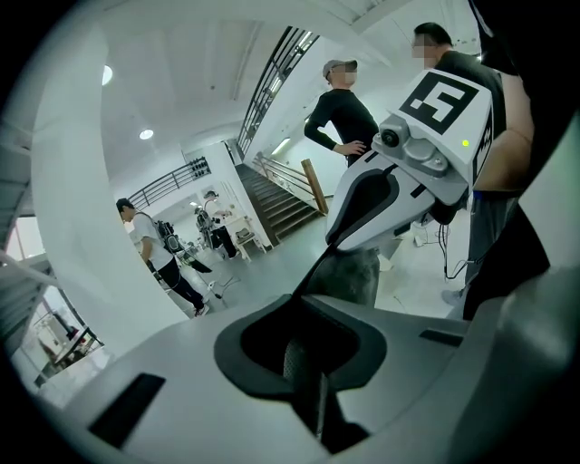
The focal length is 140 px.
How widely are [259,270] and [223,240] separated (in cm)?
151.0

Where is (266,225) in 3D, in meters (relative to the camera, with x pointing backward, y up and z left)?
(-2.528, 0.087, 0.482)

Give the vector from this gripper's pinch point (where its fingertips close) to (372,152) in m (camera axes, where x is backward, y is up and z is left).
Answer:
(-0.017, 0.139, -0.080)

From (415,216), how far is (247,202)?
98.64 inches

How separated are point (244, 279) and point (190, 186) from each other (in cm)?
509.0

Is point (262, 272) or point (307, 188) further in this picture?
point (307, 188)

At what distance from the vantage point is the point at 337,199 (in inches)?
5.77

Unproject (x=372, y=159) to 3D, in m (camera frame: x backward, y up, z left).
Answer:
(-0.126, 0.075, -0.085)

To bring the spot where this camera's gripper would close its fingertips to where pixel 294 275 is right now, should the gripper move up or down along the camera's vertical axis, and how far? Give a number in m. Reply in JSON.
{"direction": "down", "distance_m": 0.490}

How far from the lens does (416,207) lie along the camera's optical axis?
84mm

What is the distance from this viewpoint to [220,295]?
172.7cm

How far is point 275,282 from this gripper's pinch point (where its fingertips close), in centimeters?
162.7

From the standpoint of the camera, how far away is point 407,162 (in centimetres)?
9.2

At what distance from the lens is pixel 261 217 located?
2446 mm

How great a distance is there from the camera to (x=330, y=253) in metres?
0.130

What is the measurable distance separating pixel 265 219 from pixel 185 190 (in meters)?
4.615

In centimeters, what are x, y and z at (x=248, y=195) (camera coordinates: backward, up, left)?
(-228.8, 60.4, 76.6)

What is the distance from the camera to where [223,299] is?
1.630 m

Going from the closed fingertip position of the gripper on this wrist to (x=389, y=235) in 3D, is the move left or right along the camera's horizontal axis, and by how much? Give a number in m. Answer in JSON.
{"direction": "right", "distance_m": 0.075}

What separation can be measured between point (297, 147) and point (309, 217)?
3.096m

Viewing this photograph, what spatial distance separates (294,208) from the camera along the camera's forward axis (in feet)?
11.514

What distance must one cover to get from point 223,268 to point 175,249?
1.595 metres

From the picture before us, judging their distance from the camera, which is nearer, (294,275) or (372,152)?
(372,152)

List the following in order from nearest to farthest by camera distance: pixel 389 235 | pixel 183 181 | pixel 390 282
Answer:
pixel 389 235
pixel 390 282
pixel 183 181

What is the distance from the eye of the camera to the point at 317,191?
3.065m

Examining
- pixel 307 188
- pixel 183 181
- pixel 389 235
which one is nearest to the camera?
pixel 389 235

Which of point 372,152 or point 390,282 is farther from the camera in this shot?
point 390,282
